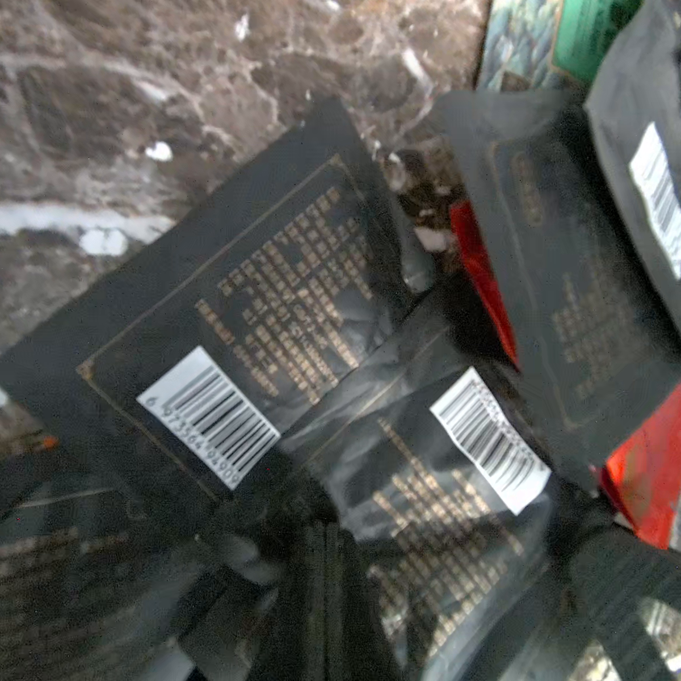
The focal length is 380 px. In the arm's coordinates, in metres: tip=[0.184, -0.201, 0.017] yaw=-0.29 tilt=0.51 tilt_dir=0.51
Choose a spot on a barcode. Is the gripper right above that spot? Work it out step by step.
Barcode: at (491, 441)
Spot straight below the gripper: (324, 531)
Error right in the picture ≈ 0.038 m
Error up in the picture ≈ 0.025 m
Picture right, in the arm's axes = (cos(yaw), sin(yaw)) = (cos(-0.29), sin(-0.29)) = (0.958, -0.286)
Picture up, in the arm's axes = (-sin(yaw), cos(yaw)) = (0.286, 0.958)
Move = error right · picture right + error up · picture up = 0.038 · (0.958, -0.286) + 0.025 · (0.286, 0.958) = (0.044, 0.013) m
Target = tip + move = (0.184, -0.201) + (0.044, 0.013) = (0.228, -0.188) m
Length of the move = √(0.044² + 0.013²) = 0.046 m
Lined up (within 0.02 m)? 0.046 ≥ 0.02, so no
